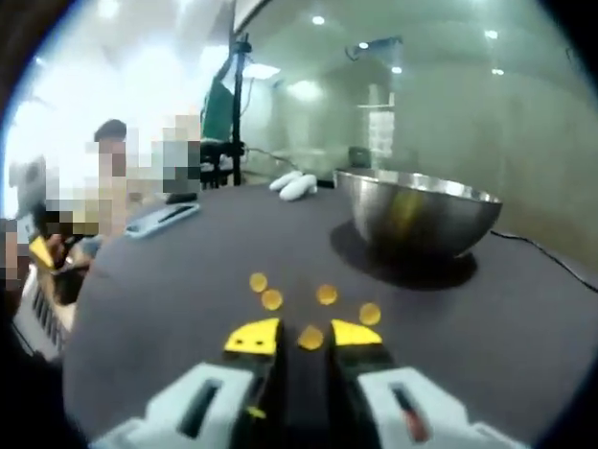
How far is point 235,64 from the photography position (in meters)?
0.651

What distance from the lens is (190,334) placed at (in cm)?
10.9

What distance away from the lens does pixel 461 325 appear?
105 mm

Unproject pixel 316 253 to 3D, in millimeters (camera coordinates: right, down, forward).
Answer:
(20, 33, 225)

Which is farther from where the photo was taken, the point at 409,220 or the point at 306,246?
the point at 306,246

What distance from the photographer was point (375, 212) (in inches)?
6.08

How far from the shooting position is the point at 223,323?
0.405 feet

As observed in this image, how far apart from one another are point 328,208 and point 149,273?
0.333 metres

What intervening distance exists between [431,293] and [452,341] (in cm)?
6.0

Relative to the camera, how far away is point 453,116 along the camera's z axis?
34.9 centimetres

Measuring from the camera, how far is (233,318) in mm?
130

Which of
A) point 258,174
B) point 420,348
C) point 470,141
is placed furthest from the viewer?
point 258,174

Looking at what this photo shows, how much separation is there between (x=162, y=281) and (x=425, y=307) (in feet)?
0.790

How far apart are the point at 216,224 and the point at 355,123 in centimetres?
58.9

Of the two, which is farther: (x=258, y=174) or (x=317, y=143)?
(x=258, y=174)

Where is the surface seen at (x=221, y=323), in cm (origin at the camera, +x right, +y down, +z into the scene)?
(-5.5, 7.0, 12.3)

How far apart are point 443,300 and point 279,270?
0.159 meters

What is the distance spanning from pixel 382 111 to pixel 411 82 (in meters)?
0.146

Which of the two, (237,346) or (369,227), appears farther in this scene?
(369,227)

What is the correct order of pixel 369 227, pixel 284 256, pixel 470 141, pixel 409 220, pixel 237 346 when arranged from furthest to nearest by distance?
pixel 470 141 > pixel 284 256 > pixel 369 227 > pixel 409 220 > pixel 237 346

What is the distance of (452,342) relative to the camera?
0.093m

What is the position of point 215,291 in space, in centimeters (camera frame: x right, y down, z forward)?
(-7.3, 5.7, 15.7)

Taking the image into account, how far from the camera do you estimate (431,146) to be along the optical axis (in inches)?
17.16
